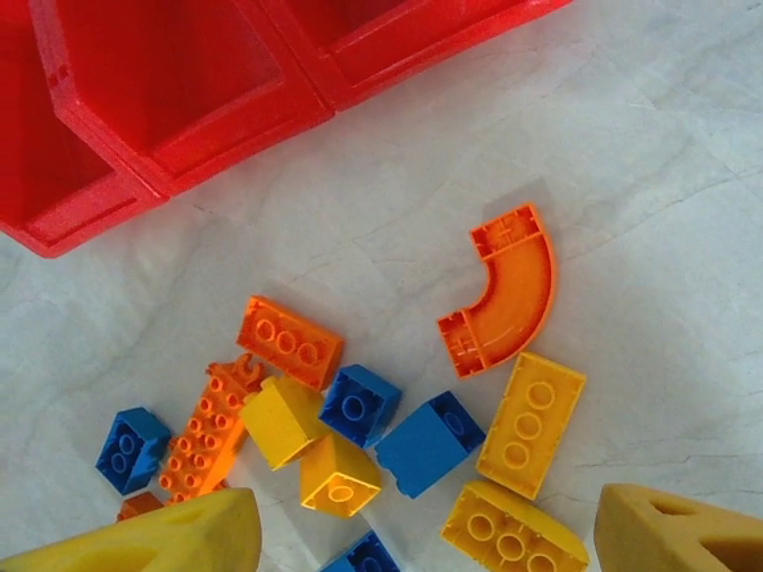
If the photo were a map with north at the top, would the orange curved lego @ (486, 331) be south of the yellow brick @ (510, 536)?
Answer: no
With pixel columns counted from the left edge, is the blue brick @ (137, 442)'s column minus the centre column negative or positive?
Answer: negative
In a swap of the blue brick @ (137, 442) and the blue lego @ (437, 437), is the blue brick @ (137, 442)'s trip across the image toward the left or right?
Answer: right
